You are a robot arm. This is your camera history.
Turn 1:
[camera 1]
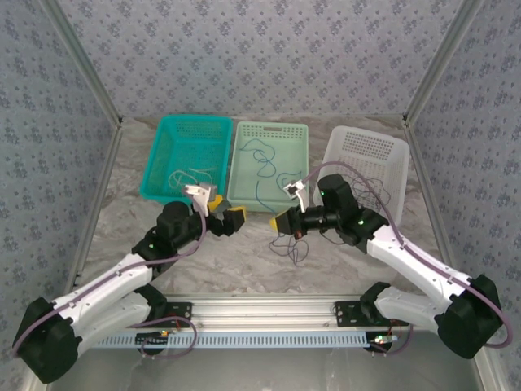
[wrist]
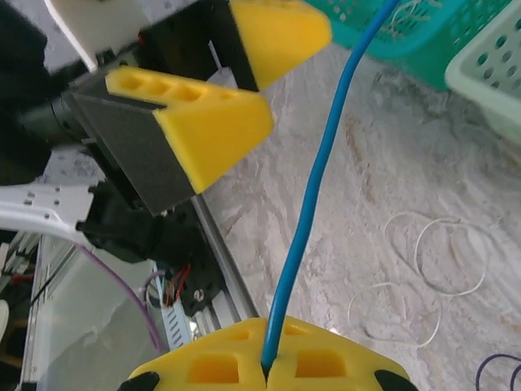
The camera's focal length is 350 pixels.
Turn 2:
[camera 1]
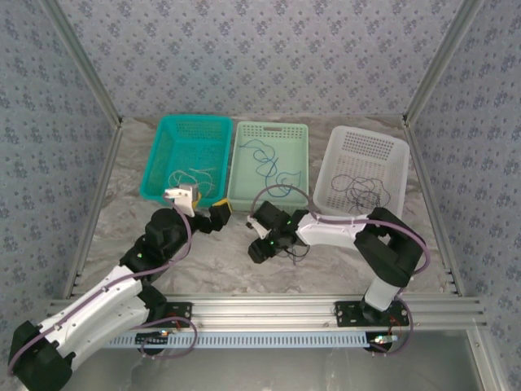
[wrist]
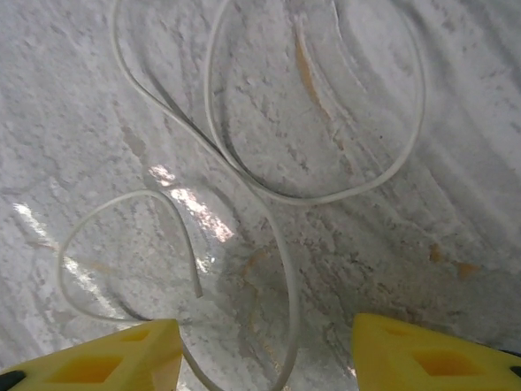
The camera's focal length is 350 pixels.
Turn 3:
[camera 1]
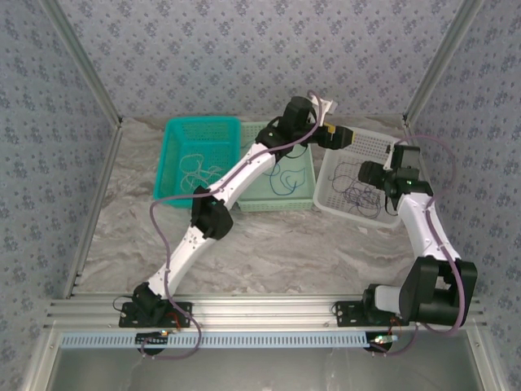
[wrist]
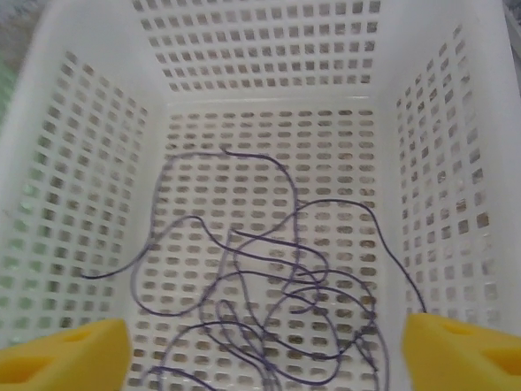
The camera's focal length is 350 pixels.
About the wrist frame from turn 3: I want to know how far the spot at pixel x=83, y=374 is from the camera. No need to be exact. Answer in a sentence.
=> The spot at pixel x=83, y=374 is at a depth of 3 inches.
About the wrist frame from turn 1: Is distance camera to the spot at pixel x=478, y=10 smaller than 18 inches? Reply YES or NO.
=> YES
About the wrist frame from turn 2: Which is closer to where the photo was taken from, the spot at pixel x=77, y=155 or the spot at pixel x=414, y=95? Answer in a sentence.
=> The nearer to the camera, of the spot at pixel x=77, y=155 and the spot at pixel x=414, y=95, is the spot at pixel x=414, y=95.
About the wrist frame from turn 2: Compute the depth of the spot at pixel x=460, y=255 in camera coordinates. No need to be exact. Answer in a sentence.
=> The scene depth at the spot at pixel x=460, y=255 is 3 inches.
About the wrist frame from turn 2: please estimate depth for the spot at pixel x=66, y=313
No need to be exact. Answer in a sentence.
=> From where the picture was taken, the spot at pixel x=66, y=313 is about 5 inches away.
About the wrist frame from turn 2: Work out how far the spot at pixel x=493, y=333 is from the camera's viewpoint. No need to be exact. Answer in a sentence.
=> The spot at pixel x=493, y=333 appears at a camera distance of 3 inches.
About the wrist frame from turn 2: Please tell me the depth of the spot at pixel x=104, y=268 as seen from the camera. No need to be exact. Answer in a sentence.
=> The range from the camera to the spot at pixel x=104, y=268 is 5 inches.
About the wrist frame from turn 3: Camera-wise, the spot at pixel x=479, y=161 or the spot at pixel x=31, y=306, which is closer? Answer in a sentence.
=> Of the two, the spot at pixel x=479, y=161 and the spot at pixel x=31, y=306, the one nearest the camera is the spot at pixel x=479, y=161.
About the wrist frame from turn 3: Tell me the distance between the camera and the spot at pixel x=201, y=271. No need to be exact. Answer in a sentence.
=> Seen from the camera, the spot at pixel x=201, y=271 lies at a depth of 10 inches.
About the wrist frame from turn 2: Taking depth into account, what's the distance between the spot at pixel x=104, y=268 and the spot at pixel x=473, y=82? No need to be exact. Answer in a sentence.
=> The distance of the spot at pixel x=104, y=268 from the spot at pixel x=473, y=82 is about 5 inches.
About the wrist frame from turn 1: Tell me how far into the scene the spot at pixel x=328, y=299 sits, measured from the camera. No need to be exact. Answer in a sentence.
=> In camera coordinates, the spot at pixel x=328, y=299 has a depth of 13 inches.
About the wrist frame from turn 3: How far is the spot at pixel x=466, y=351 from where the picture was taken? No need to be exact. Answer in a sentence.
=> The z-distance from the camera to the spot at pixel x=466, y=351 is 3 inches.
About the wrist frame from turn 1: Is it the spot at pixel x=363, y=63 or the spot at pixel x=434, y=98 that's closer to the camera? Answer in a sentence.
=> Looking at the spot at pixel x=363, y=63 and the spot at pixel x=434, y=98, what sits nearer the lens is the spot at pixel x=434, y=98.
